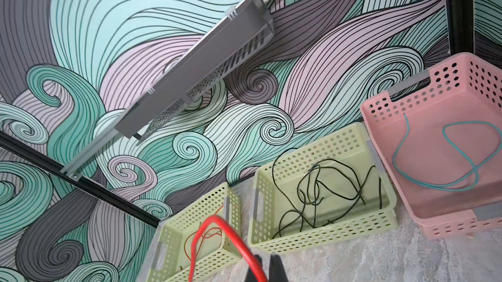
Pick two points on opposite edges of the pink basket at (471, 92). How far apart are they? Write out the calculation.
Real size ≈ 30.8 cm
Opposite edges: (446, 59), (479, 230)
Size in pixels = √((479 - 446)² + (230 - 59)²) = 174 px
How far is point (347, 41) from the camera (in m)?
0.489
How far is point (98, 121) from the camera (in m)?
0.633
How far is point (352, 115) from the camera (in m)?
0.611
